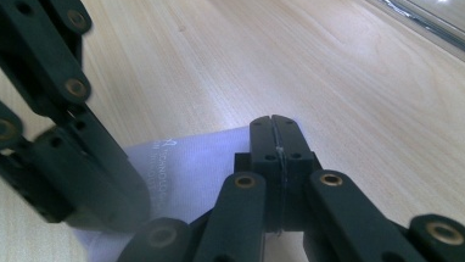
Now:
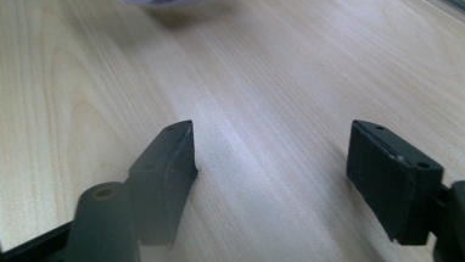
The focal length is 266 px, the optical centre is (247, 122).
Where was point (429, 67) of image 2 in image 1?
[417, 107]
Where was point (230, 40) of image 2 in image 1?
[226, 83]
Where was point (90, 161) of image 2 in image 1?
hidden
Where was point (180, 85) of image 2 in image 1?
[179, 130]
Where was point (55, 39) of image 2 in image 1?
hidden
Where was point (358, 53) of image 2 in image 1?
[347, 93]
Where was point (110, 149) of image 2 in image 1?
hidden
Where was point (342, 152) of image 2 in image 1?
hidden
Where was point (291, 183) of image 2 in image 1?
hidden
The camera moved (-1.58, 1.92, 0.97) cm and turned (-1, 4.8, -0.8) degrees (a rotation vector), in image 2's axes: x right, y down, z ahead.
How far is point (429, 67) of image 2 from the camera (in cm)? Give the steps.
Same point in image 1: (417, 107)
Lens distortion: small
Without the rotation = (417, 107) rotated by (1, -4.8, 0.8) degrees = (388, 105)
Shift in x = 388 - 429 = -41 px
Pixels from centre = 388 - 247 = 141 px
Depth = (focal length · move right - pixels from centre · move ahead) / shift = (266 · (-1.58) - 141 · 0.97) / (-41) = (-420.28 - 136.77) / (-41) = -557.05 / (-41) = 13.6 cm
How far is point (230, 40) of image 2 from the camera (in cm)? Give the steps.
Same point in image 1: (226, 83)
Lens distortion: small
Without the rotation = (226, 83) rotated by (1, -4.8, 0.8) degrees = (204, 77)
Shift in y = 77 - 40 = 37 px
Pixels from centre = 77 - 122 = -45 px
Depth = (focal length · move down - pixels from centre · move ahead) / shift = (266 · 1.92 - (-45) · 0.97) / 37 = (510.72 - (-43.65)) / 37 = 554.37 / 37 = 15.0 cm
